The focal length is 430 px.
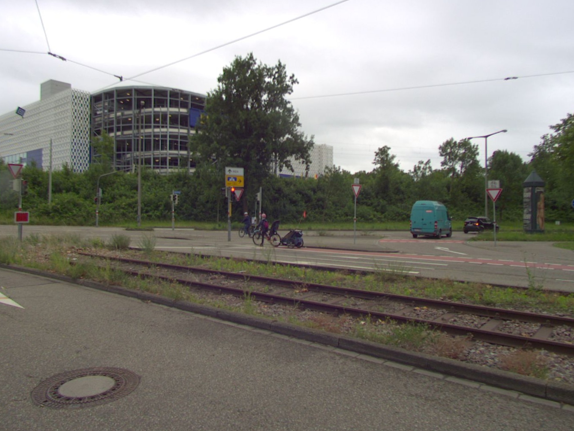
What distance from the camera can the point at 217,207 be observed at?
2255 inches

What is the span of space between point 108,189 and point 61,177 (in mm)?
6470

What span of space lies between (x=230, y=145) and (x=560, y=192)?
60362mm

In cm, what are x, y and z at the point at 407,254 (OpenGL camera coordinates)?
(512, -162, -1886)

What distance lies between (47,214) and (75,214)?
3.09 metres

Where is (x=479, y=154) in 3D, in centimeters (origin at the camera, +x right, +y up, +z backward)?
(2976, 922, -6860)

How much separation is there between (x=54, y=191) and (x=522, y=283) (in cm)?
5389

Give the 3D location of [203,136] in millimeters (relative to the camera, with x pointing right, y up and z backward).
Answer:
(-11052, 10136, -55282)

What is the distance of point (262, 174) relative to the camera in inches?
2125

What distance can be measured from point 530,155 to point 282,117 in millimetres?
52948

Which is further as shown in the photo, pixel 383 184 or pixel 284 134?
pixel 383 184

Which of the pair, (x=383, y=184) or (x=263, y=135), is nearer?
(x=263, y=135)

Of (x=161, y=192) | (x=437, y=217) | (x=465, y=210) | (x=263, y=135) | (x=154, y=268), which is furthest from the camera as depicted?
(x=465, y=210)

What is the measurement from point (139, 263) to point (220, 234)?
2262 cm

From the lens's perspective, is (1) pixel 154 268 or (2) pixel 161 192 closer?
(1) pixel 154 268

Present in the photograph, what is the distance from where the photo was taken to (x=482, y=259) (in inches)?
659

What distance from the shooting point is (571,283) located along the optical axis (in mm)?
10482

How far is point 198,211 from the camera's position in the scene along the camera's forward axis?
179 ft

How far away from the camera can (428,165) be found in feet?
194

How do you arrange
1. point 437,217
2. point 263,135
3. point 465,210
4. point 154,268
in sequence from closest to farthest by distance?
point 154,268 < point 437,217 < point 263,135 < point 465,210

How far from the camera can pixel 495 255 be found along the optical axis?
1916cm

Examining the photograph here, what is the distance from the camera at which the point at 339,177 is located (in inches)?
2135

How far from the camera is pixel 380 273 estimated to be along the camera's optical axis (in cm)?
1168
